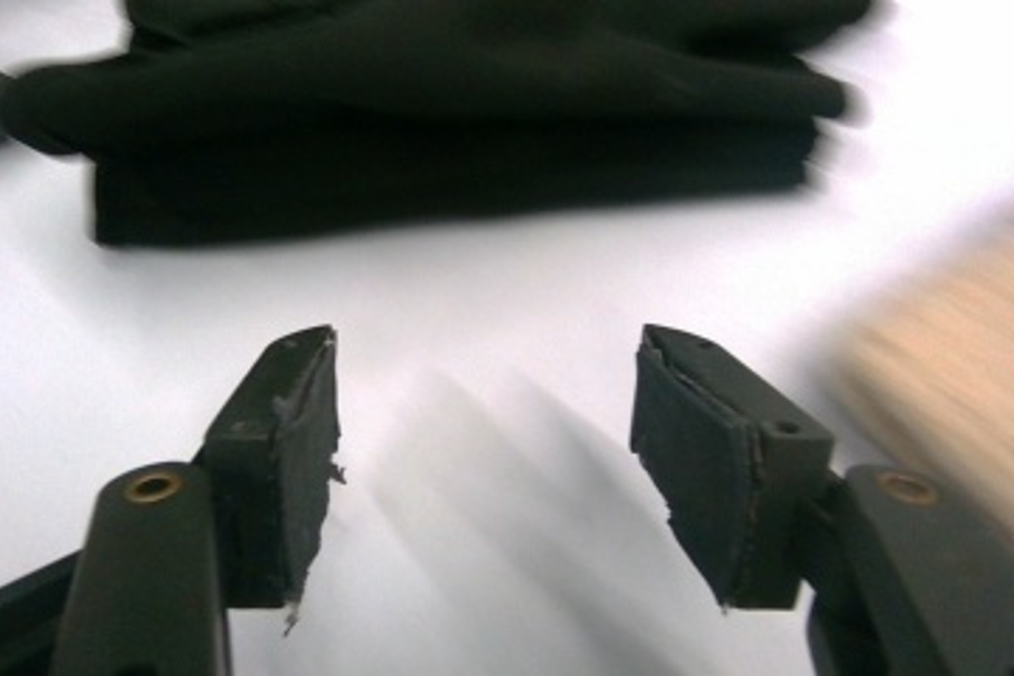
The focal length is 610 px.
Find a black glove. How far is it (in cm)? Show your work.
Location: (288, 116)
Opposite edges: (7, 121), (812, 121)
Apparent span = 812 - 7 = 805 px
True span ≈ 19.0 cm
Depth = focal length × true span / apparent span = 610 × 19.0 / 805 = 14.4 cm
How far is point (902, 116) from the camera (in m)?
0.167
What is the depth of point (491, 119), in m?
0.143
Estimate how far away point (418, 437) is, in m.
0.122
